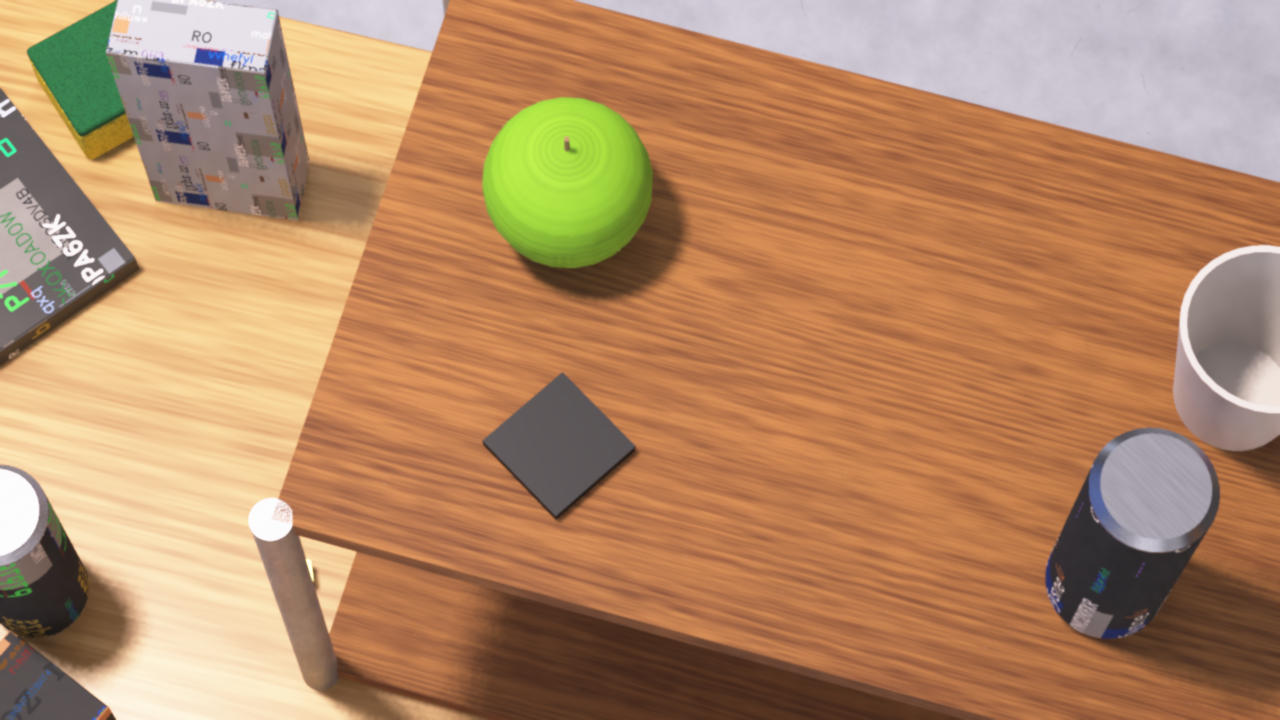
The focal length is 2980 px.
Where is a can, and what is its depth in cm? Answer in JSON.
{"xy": [1131, 532], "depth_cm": 119.0}
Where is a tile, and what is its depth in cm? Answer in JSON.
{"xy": [559, 445], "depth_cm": 133.6}
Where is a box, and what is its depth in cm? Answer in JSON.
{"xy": [211, 104], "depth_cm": 153.5}
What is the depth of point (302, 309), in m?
1.643
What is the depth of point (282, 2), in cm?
254.4
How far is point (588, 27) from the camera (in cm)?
141.9
